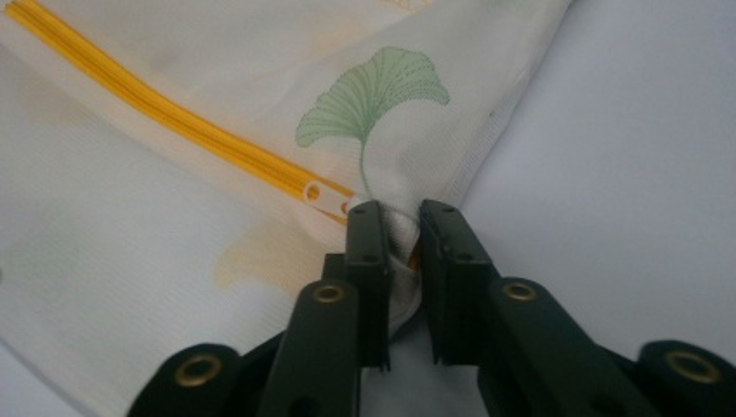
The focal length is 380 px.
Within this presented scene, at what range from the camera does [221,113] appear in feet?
0.469

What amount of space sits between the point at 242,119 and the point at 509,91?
9.8cm

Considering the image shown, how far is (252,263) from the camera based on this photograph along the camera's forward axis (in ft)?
0.356

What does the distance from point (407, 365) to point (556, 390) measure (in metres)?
0.056

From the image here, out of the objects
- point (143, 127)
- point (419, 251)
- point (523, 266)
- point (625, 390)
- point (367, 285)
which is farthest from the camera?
point (143, 127)

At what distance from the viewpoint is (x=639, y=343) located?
10.6cm

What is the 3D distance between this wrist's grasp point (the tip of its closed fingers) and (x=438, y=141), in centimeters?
3.2

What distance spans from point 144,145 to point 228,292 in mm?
80

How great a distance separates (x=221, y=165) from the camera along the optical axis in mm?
131

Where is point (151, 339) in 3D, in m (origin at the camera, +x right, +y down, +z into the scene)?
(-0.057, 0.035, 0.100)

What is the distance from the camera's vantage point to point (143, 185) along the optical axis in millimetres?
130

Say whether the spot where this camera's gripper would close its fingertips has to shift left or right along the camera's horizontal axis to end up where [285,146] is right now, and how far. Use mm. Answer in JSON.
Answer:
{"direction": "left", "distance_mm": 37}

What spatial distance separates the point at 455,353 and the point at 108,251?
0.347 ft

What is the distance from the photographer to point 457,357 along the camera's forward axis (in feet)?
0.252

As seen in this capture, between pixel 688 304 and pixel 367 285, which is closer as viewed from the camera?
pixel 367 285

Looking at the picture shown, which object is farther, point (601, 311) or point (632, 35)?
point (632, 35)

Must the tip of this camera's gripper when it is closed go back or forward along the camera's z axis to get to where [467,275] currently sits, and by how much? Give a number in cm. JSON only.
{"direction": "back", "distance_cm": 4.1}

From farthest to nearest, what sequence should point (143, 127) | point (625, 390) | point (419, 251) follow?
point (143, 127), point (419, 251), point (625, 390)

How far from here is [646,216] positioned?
0.402 ft

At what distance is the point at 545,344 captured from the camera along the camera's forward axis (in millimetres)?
53

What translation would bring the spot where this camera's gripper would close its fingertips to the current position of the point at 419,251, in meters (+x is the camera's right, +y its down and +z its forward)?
(0.005, 0.005, -0.014)

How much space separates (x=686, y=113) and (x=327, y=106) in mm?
134

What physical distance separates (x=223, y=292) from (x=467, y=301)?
66 millimetres

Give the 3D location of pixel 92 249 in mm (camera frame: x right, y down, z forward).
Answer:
(-85, 13, 115)

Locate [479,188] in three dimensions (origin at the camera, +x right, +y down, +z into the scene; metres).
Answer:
(0.037, -0.006, 0.123)

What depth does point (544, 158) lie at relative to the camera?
136 mm

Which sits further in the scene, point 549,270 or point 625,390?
point 549,270
